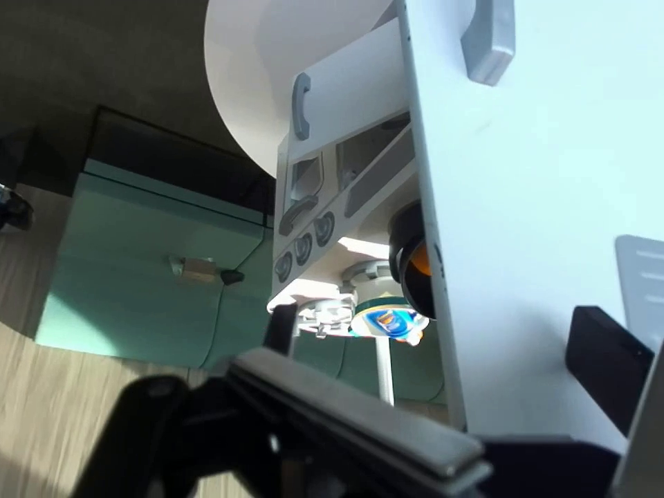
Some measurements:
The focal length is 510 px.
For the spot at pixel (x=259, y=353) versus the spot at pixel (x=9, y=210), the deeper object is the spot at pixel (x=9, y=210).
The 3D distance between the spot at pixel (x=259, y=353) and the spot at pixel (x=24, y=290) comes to 2.52 meters.
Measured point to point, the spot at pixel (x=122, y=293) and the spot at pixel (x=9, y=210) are 0.56 meters apart.
